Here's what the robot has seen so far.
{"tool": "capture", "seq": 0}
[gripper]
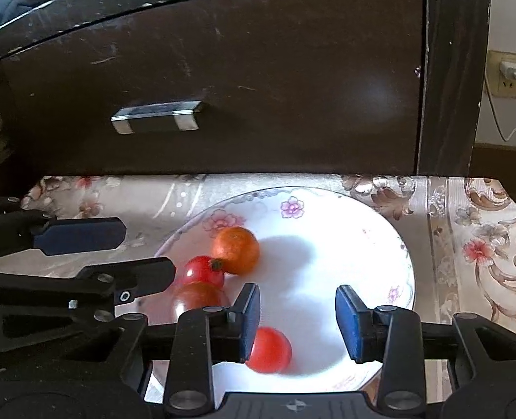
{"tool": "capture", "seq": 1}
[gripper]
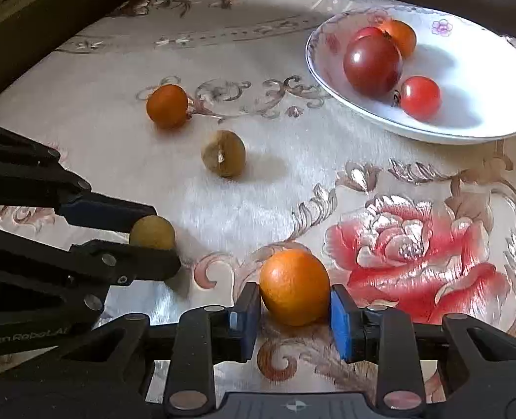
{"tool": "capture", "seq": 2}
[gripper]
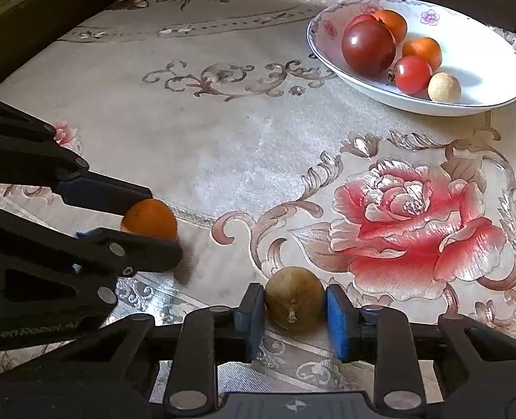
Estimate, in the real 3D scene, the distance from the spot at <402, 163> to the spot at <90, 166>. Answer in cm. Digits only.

21.1

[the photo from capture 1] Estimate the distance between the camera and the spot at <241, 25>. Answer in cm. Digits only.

33.9

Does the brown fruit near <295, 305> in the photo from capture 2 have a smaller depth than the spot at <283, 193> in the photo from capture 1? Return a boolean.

True

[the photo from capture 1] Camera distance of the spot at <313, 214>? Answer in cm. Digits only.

20.2

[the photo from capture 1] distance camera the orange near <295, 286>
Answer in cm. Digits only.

13.5

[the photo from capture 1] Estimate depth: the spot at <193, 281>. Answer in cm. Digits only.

18.6

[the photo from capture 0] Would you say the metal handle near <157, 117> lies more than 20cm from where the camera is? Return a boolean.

True

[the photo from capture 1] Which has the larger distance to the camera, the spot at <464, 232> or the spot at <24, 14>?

spot at <24, 14>

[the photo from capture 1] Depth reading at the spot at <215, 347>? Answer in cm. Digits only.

9.7

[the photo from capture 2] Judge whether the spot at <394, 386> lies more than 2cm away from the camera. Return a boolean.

True

